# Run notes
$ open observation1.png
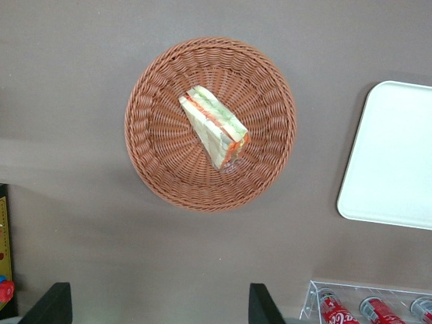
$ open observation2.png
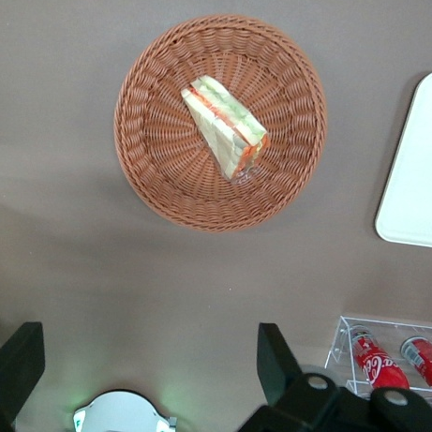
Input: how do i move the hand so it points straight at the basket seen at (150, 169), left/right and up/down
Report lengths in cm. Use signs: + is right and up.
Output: (-3.1, 5.0)
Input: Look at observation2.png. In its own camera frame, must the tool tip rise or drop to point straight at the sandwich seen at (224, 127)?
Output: up
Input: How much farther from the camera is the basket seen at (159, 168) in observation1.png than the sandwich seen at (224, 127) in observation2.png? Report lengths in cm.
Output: 11.7
